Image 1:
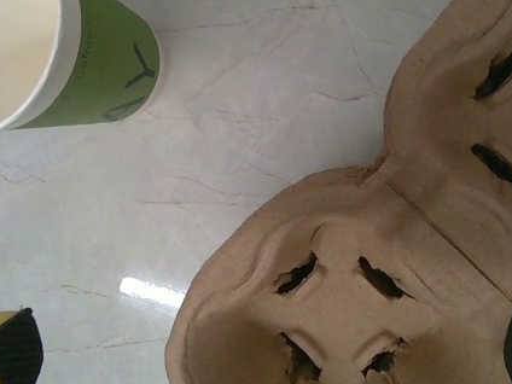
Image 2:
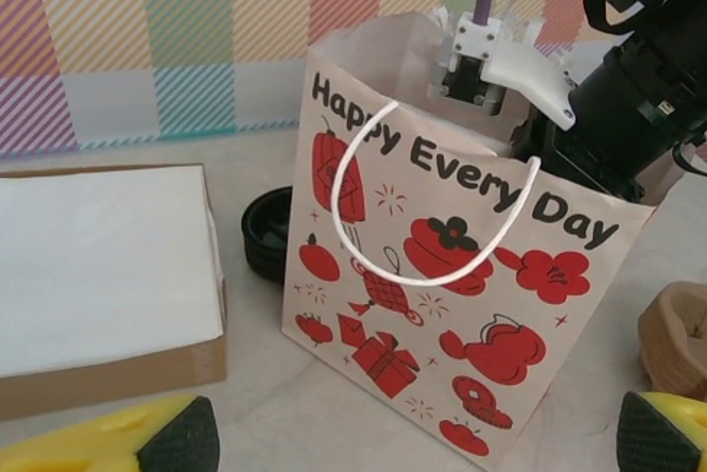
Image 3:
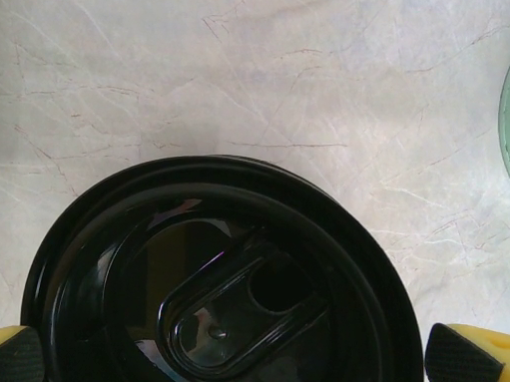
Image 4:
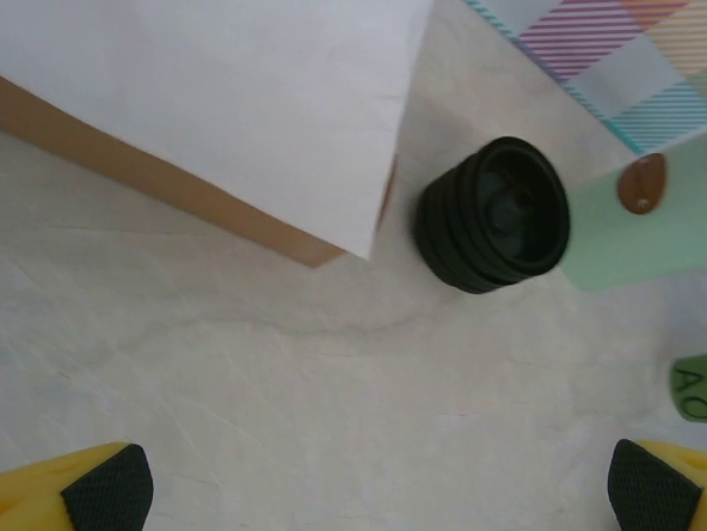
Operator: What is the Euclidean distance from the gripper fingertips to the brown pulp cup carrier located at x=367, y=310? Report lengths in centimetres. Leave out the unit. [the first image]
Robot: 10.5
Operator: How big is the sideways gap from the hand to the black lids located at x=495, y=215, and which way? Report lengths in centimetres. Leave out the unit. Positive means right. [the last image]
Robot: 7.8
